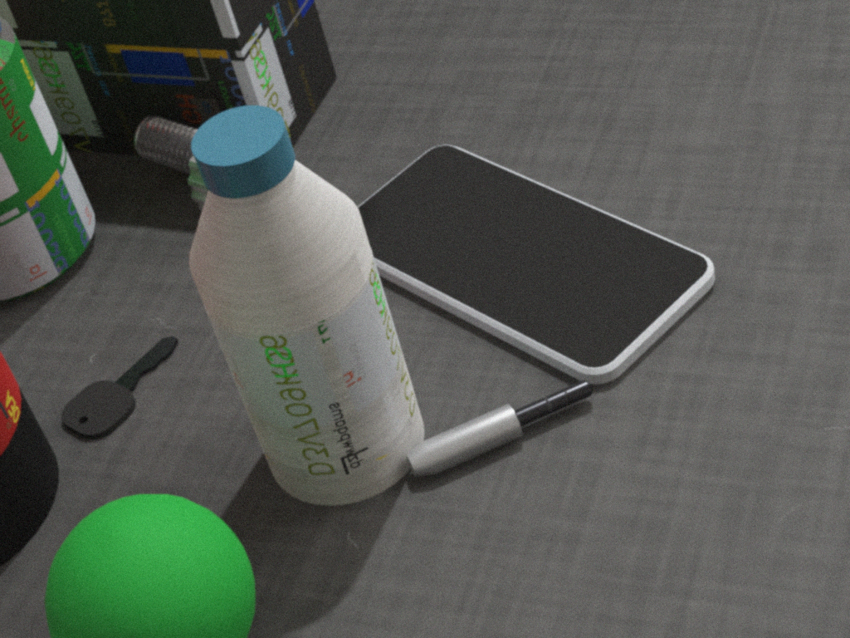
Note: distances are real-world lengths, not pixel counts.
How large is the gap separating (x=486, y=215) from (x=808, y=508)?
0.639ft

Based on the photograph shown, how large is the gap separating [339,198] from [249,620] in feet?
0.454

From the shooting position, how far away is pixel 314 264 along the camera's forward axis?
1.730 feet

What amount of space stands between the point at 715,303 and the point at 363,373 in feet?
0.489

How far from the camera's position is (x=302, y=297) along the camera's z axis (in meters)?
0.529

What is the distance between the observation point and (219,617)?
20.30 inches

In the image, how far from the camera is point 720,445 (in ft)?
1.899

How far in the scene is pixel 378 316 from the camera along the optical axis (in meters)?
0.559

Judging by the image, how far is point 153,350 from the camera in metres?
0.672

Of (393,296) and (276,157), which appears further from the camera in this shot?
(393,296)

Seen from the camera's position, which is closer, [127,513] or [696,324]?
[127,513]

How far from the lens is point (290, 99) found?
748 mm

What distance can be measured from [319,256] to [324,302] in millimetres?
16

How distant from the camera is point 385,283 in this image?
2.217ft

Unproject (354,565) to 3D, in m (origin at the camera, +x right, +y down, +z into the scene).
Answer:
(-0.024, 0.084, 0.574)

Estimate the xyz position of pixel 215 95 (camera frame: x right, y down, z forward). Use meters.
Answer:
(-0.091, -0.097, 0.728)

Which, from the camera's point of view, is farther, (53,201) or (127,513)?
(53,201)

